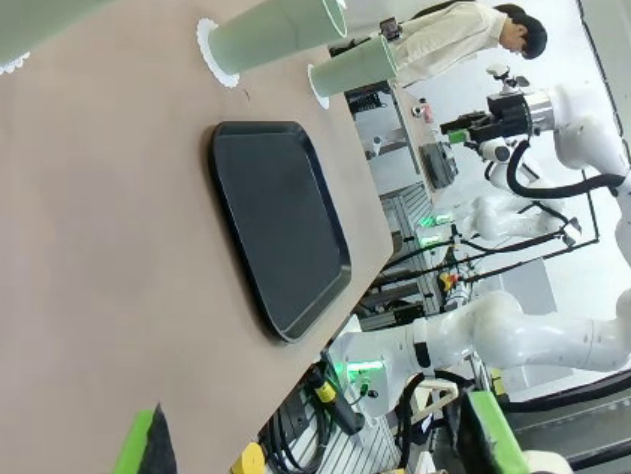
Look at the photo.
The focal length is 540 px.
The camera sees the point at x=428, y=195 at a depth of 93.7 inches.
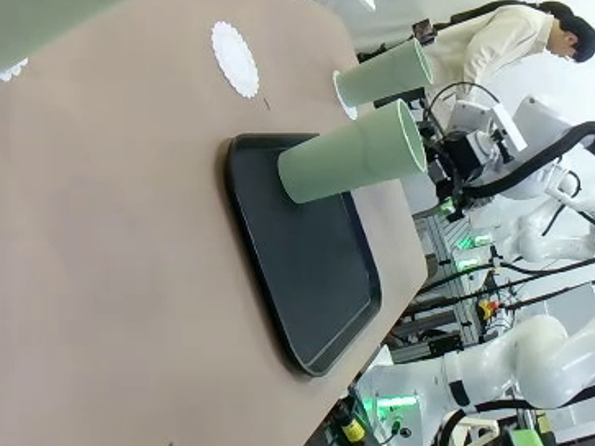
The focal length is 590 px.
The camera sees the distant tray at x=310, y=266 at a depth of 28.6 inches.
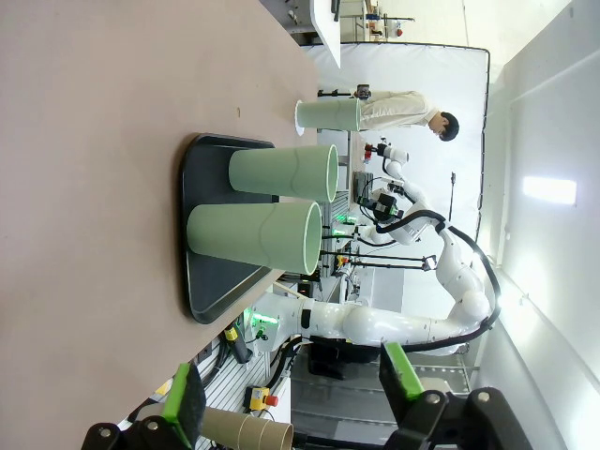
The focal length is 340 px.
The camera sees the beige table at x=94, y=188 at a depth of 9.9 inches.
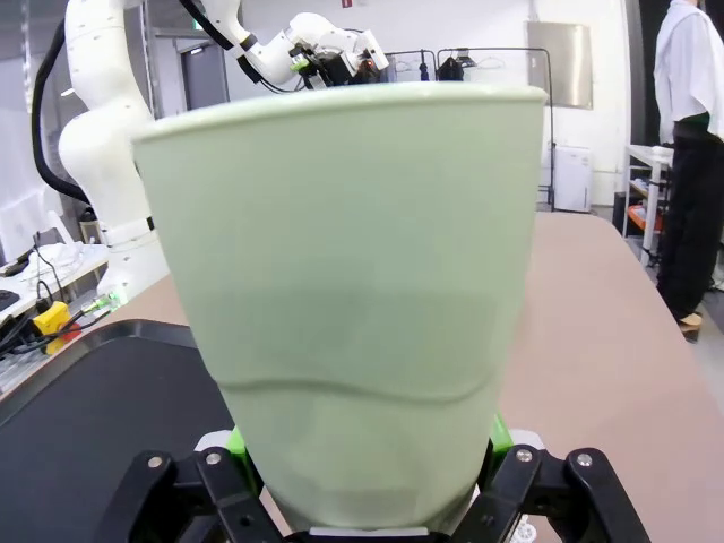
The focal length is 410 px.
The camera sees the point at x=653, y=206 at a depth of 82.2 inches.
